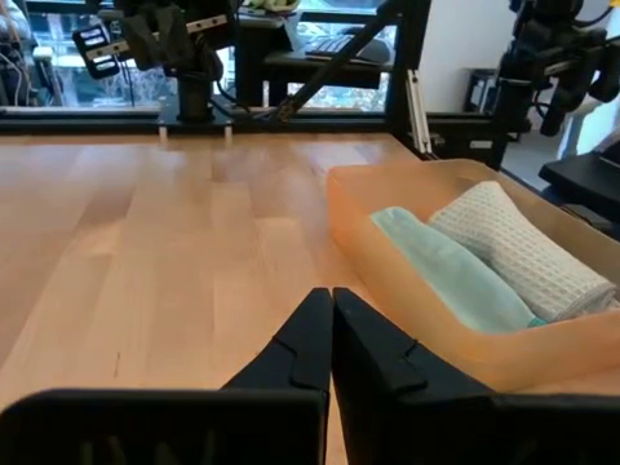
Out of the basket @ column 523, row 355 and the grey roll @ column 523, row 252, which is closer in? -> basket
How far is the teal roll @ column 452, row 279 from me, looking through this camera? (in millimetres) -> 343
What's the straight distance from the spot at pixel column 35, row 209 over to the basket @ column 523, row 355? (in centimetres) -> 49.4
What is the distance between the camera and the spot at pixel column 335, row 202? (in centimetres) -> 43.6
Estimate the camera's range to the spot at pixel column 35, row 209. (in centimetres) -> 45.6
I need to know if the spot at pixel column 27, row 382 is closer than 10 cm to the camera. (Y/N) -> N
